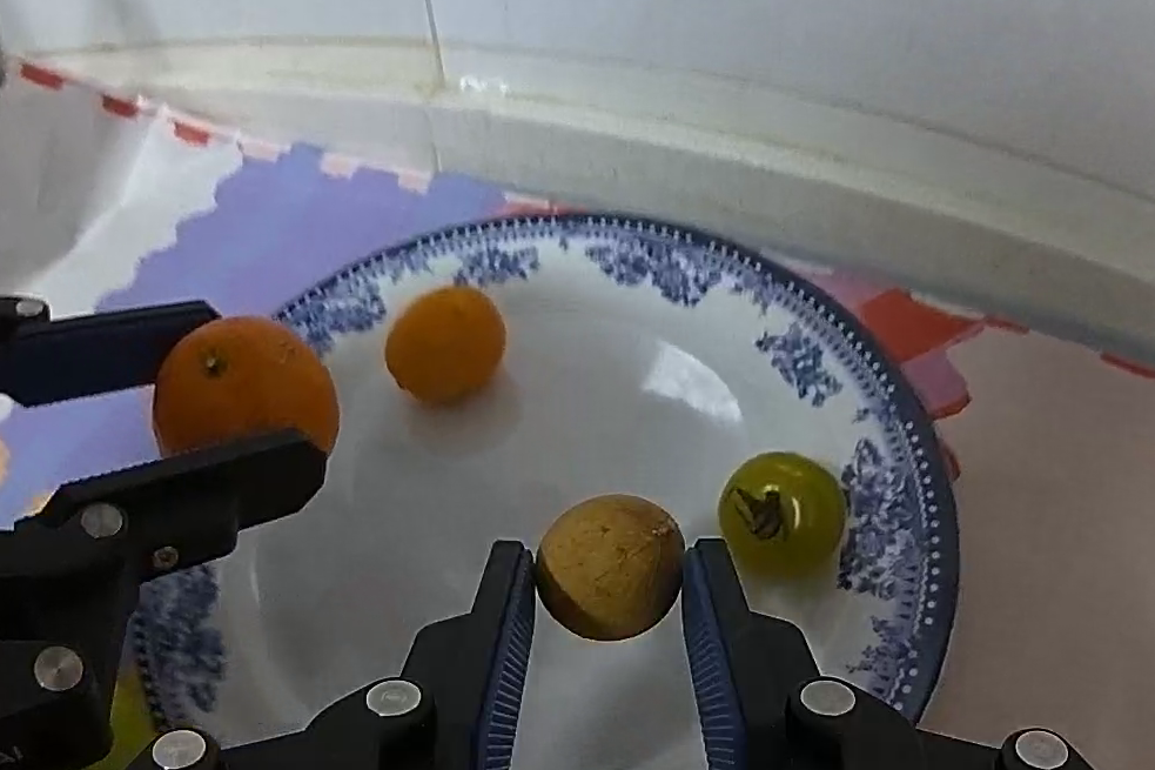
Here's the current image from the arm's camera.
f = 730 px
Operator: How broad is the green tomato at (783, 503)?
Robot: ~29 mm
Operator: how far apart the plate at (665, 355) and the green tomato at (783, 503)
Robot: ~73 mm
